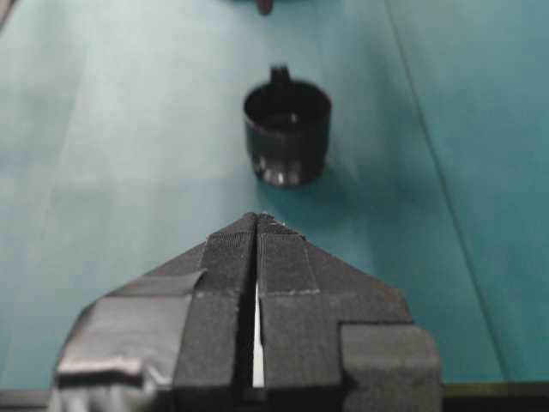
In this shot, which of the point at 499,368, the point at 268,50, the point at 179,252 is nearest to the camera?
the point at 499,368

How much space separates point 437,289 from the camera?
0.40 meters

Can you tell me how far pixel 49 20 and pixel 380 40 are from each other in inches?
14.55

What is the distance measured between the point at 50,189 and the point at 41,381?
0.561 feet

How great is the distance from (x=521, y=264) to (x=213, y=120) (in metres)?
0.29

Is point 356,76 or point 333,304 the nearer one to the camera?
point 333,304

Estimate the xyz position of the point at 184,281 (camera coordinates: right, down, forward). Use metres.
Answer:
(-0.013, 0.010, 0.085)

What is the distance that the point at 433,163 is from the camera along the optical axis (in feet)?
1.57

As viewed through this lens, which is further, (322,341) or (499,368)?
(499,368)

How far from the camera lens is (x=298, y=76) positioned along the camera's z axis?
1.815ft

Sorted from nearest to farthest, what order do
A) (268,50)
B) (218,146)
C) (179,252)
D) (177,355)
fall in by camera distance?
1. (177,355)
2. (179,252)
3. (218,146)
4. (268,50)

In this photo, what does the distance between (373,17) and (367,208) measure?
0.27 metres

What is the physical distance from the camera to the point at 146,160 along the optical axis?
491 millimetres

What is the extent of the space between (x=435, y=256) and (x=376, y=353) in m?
0.37

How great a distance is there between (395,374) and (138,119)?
488mm

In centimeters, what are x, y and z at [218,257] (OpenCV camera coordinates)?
(-1.0, 0.8, 10.2)

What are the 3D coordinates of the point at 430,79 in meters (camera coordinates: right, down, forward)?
(0.156, -0.132, 0.547)

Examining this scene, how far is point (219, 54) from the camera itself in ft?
1.90

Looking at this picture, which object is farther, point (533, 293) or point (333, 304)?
point (533, 293)

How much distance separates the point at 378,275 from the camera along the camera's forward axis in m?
0.41

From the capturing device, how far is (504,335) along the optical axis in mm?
381

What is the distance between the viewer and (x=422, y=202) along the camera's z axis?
0.45 metres

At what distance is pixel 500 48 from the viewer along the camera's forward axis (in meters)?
0.57
